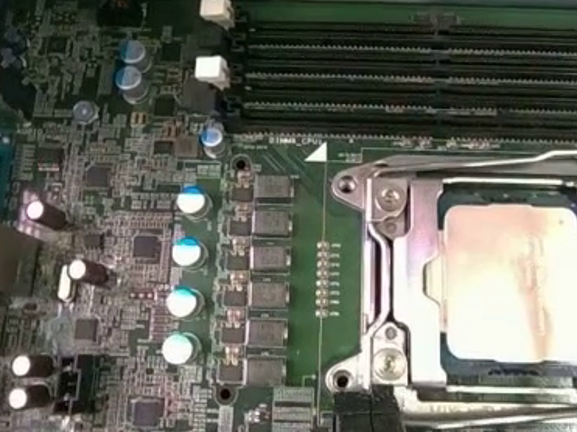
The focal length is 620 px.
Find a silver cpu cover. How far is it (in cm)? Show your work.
Pixel: (528, 283)
Endpoints: (508, 158), (513, 421)
Span in pixels = sqrt((513 - 508)^2 + (421 - 158)^2) = 263 px
True span ≈ 7.4 cm
Distance from the camera = focal length * true span / span in pixels = 620 * 7.4 / 263 = 17.4 cm
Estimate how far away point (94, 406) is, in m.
0.17
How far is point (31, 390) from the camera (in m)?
0.16
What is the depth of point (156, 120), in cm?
19.1
